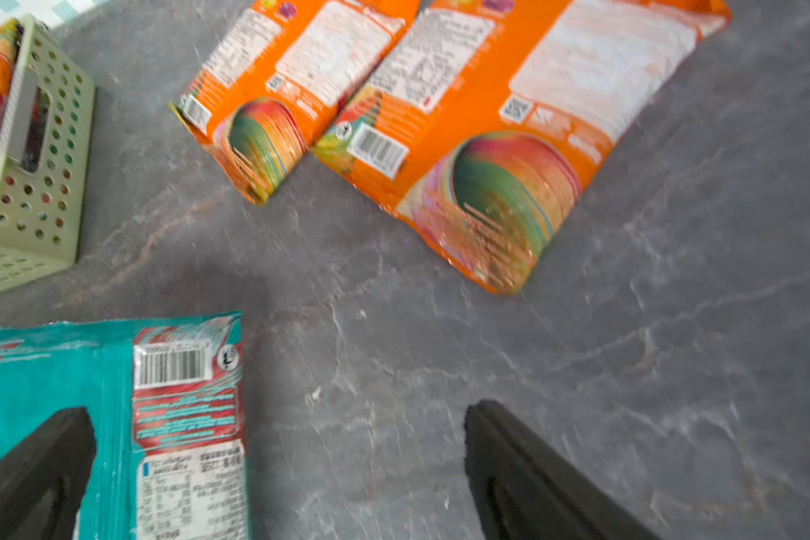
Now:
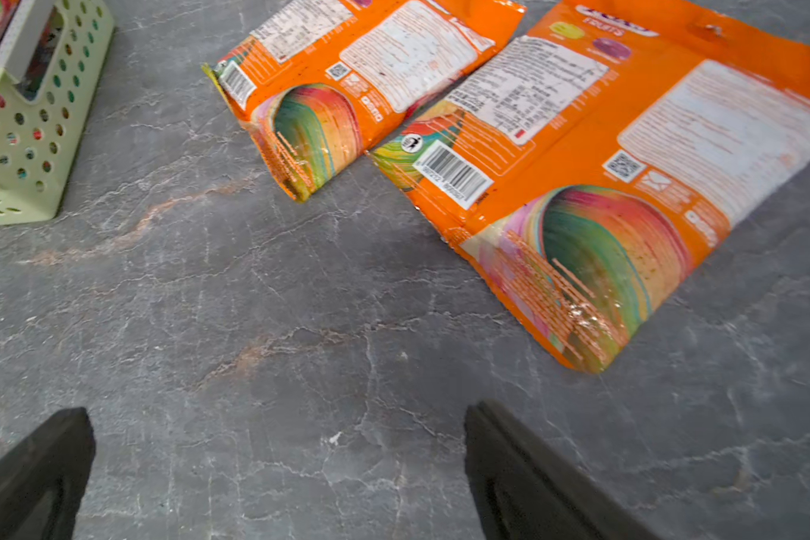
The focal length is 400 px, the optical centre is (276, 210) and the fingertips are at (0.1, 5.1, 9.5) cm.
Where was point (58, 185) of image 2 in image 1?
[72, 235]
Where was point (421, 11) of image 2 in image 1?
[338, 10]
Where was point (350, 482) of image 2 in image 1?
[332, 426]
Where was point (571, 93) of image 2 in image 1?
[465, 54]
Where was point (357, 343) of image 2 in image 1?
[324, 312]
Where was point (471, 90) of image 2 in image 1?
[385, 72]
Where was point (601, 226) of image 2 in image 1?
[499, 167]
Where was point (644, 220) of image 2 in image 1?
[534, 153]
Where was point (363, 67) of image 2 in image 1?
[295, 74]
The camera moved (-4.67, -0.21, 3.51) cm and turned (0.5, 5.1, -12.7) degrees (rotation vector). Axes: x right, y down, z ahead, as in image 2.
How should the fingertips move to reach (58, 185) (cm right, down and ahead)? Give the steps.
In image 1: (72, 235)
Lens distortion: small
Without the rotation = (72, 235) rotated by (-0.5, -5.1, 12.7) degrees = (24, 188)
Disparity in x = 24 - 58 = -34 px
Pixels from centre = 24 - 276 = -252 px
Depth = (focal length · move right - pixels from centre · move ahead) / disparity = (400 · (-4.67) - (-252) · 3.51) / (-34) = (-1868 - (-884.52)) / (-34) = -983.48 / (-34) = 28.9 cm
Right of the camera = (x - centre x) · depth / focal length = (58 - 276) · 28.9 / 400 = -15.8 cm
Down from the camera = (y - centre y) · depth / focal length = (185 - 210) · 28.9 / 400 = -1.8 cm
Offset = (right, down, depth) - fingertips = (-15.8, -1.8, 28.9) - (0.1, 5.1, 9.5) = (-15.9, -6.9, 19.4) cm
If I closed now, would that point be between the fingertips? no
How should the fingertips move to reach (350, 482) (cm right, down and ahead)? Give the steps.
In image 1: (332, 426)
Lens distortion: small
Without the rotation = (332, 426) rotated by (-0.5, -5.1, 12.7) degrees = (247, 433)
Disparity in x = 247 - 350 = -103 px
Pixels from centre = 247 - 276 = -29 px
Depth = (focal length · move right - pixels from centre · move ahead) / disparity = (400 · (-4.67) - (-29) · 3.51) / (-103) = (-1868 - (-101.79)) / (-103) = -1766.21 / (-103) = 17.1 cm
Right of the camera ≈ 3.2 cm
Down from the camera ≈ 10.8 cm
Offset = (right, down, depth) - fingertips = (3.2, 10.8, 17.1) - (0.1, 5.1, 9.5) = (3.1, 5.7, 7.6) cm
If I closed now, would that point be between the fingertips? no
